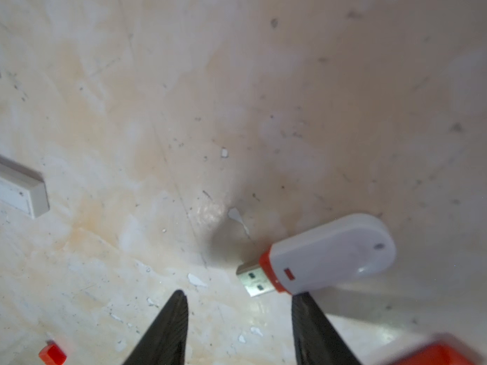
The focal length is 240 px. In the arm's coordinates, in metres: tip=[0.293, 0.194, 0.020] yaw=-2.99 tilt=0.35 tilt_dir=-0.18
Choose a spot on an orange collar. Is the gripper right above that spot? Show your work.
Orange collar: at (270, 273)
Going straight down, the gripper lands at: (247, 284)
Offset right in the image ≈ 0.010 m
Offset up in the image ≈ 0.012 m
Image right, in the arm's axes = (cos(yaw), sin(yaw)) = (cos(-2.99), sin(-2.99)) = (-0.989, -0.151)
Image up, in the arm's axes = (-sin(yaw), cos(yaw)) = (0.151, -0.989)
Move = offset right × image right + offset up × image up = 0.010 × (-0.989, -0.151) + 0.012 × (0.151, -0.989) = (-0.008, -0.013) m
Target = tip + move = (0.293, 0.194) + (-0.008, -0.013) = (0.285, 0.181) m
Distance to move = √((-0.008)² + (-0.013)²) = 0.015 m
Lined up (within 0.02 m)? 0.015 < 0.02, so yes
